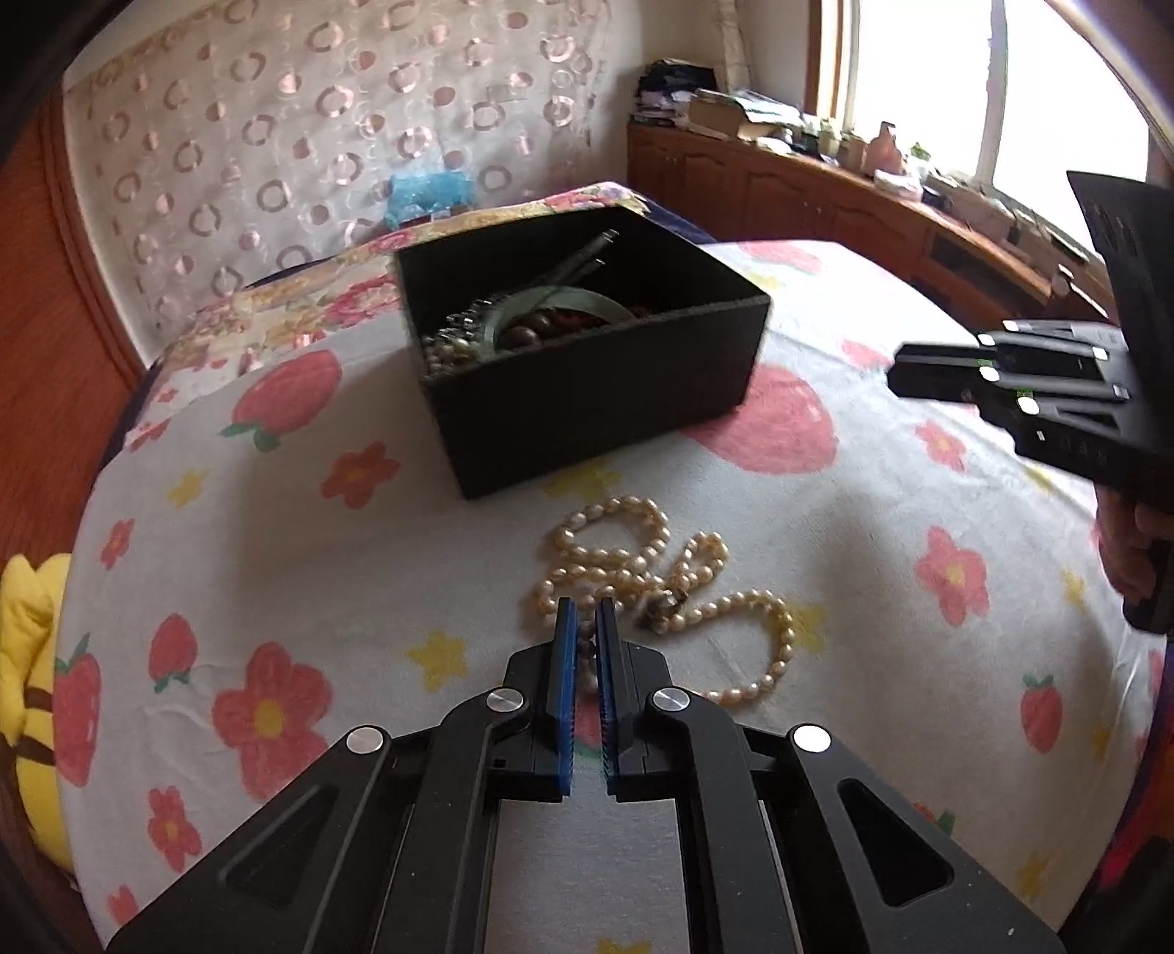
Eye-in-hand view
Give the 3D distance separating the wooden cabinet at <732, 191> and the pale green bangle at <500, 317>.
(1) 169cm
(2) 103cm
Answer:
(1) 169cm
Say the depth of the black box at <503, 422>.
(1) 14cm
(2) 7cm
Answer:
(1) 14cm
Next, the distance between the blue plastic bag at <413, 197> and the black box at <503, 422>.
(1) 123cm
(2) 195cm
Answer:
(2) 195cm
